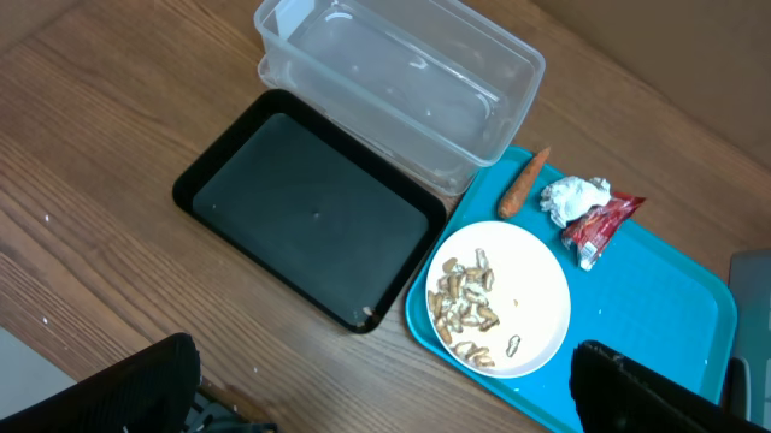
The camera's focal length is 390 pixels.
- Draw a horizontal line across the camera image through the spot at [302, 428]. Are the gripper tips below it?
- No.
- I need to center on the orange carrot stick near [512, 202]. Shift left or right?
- Right.
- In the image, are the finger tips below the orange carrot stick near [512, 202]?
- Yes.
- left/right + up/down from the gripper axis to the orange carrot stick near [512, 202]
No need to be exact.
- Right by 0.16 m / down by 0.13 m.
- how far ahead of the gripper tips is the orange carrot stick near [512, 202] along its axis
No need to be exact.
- Around 0.39 m.
